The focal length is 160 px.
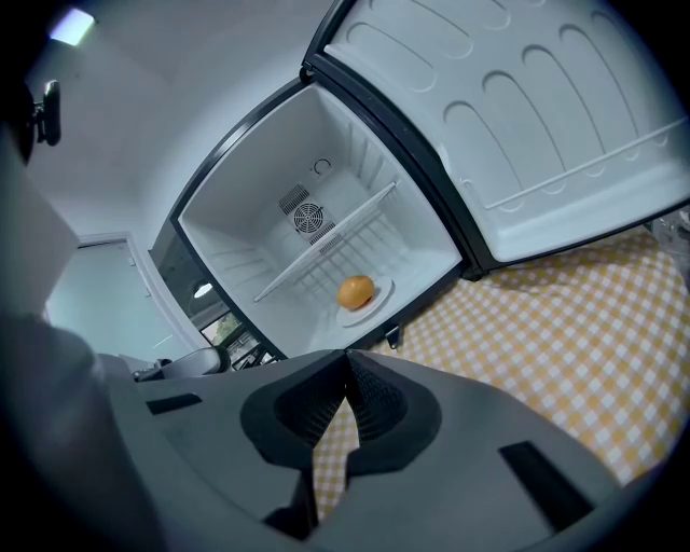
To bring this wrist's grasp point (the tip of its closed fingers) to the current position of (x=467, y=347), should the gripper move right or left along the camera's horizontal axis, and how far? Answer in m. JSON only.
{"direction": "right", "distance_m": 0.169}

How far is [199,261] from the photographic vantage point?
26.2 cm

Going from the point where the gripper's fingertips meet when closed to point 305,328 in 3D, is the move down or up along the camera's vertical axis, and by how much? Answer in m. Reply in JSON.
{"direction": "down", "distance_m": 0.088}

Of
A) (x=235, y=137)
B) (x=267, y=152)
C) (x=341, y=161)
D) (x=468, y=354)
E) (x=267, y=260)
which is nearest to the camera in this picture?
(x=468, y=354)

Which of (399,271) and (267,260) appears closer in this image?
(399,271)

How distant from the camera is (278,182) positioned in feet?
1.307

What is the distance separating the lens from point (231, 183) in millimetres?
281

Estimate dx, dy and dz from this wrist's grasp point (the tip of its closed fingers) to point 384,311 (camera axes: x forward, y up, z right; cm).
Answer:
(19.9, -2.1, 8.1)

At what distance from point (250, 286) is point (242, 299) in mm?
49

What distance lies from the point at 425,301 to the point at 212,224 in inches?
19.52

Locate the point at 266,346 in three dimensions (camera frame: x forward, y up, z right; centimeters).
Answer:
(29.6, -15.0, -16.1)

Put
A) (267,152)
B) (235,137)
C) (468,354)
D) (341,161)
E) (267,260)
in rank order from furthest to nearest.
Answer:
(267,260)
(341,161)
(267,152)
(235,137)
(468,354)

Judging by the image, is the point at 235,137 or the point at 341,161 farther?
the point at 341,161

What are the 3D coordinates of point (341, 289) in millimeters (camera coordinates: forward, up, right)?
(355, -36, -11)

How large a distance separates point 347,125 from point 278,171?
0.706ft

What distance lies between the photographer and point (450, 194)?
0.614ft

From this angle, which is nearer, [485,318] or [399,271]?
[485,318]

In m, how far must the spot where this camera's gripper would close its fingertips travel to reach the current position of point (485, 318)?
0.220

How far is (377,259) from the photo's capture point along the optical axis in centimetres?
47.4

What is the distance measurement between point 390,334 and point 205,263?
1.266ft

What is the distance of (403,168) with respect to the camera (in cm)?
22.9

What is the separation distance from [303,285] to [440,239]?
0.391 m

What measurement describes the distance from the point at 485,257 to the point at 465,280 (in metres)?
0.080

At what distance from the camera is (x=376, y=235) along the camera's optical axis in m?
0.460

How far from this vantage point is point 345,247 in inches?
18.53

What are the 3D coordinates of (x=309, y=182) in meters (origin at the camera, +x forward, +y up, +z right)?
(0.430, 0.260, -0.104)

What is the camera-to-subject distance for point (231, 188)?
290mm
